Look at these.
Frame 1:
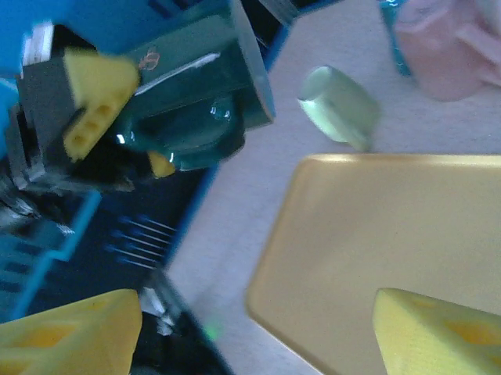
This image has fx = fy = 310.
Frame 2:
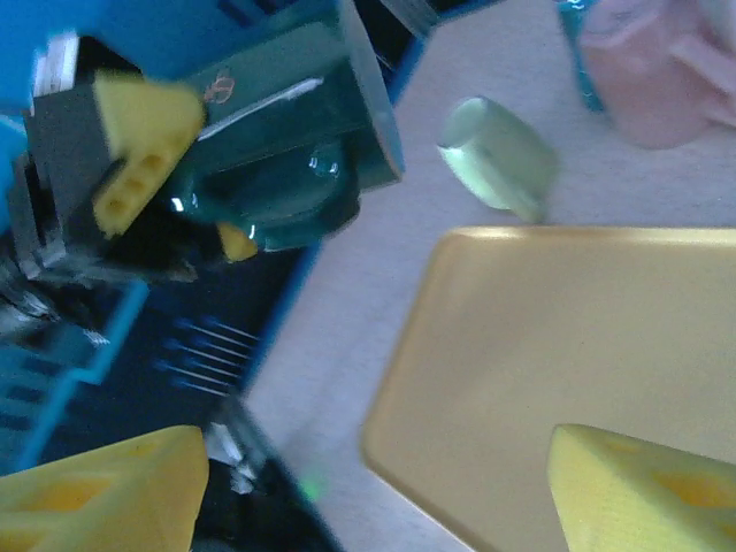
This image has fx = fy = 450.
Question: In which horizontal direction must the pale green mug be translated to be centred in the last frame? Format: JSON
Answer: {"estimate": "left"}

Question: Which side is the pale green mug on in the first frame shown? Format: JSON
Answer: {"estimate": "right"}

